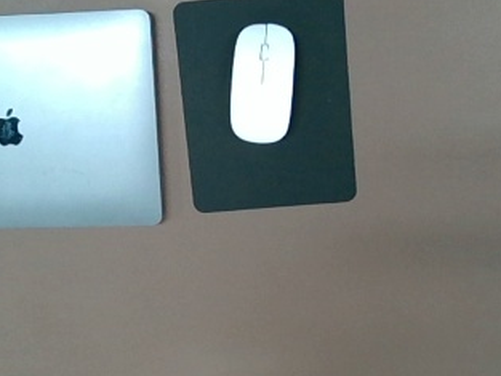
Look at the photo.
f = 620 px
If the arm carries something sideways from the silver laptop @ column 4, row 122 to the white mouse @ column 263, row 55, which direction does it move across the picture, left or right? right
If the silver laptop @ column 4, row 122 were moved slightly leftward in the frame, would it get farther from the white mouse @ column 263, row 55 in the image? yes
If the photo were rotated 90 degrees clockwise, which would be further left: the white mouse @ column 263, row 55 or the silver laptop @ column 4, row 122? the silver laptop
